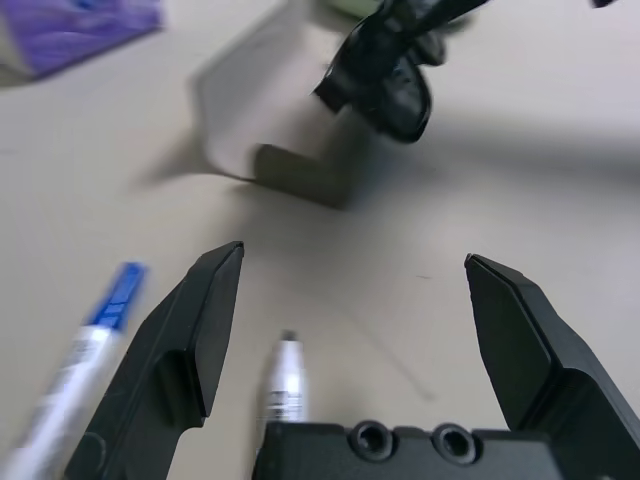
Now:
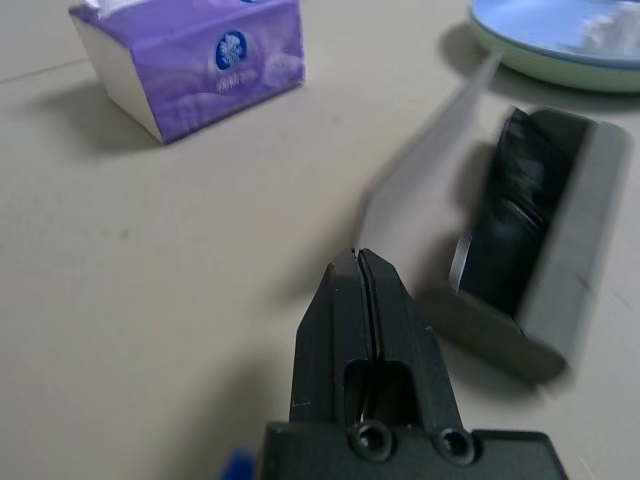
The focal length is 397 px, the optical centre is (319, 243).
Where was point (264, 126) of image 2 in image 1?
[130, 62]
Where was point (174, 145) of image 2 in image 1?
[45, 80]
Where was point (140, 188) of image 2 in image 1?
[20, 117]
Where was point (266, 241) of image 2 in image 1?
[144, 145]
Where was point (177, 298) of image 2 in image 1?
[75, 190]
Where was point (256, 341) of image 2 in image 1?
[145, 208]
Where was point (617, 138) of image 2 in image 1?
hidden
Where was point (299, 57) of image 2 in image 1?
[153, 2]
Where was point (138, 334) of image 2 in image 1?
[46, 217]
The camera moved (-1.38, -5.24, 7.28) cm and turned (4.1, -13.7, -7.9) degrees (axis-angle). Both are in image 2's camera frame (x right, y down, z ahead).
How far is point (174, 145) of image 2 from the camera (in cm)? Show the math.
Same point in image 1: (45, 80)
Lens distortion: small
Without the rotation = (45, 80) rotated by (-4.1, 13.7, 7.9) degrees = (191, 104)
Parallax in y = 104 - 145 = -41 px
Pixels from centre = 104 - 243 = -139 px
Depth = (focal length * move down - pixels from centre * move ahead) / parallax = (397 * (-5.24) - (-139) * 7.28) / (-41) = (-2080.28 - (-1011.92)) / (-41) = -1068.36 / (-41) = 26.1 cm
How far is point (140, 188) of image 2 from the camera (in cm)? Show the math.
Same point in image 1: (20, 117)
Lens distortion: small
Without the rotation = (20, 117) rotated by (-4.1, 13.7, 7.9) degrees = (167, 133)
Parallax in y = 133 - 188 = -55 px
Pixels from centre = 133 - 243 = -110 px
Depth = (focal length * move down - pixels from centre * move ahead) / parallax = (397 * (-5.24) - (-110) * 7.28) / (-55) = (-2080.28 - (-800.8)) / (-55) = -1279.48 / (-55) = 23.3 cm
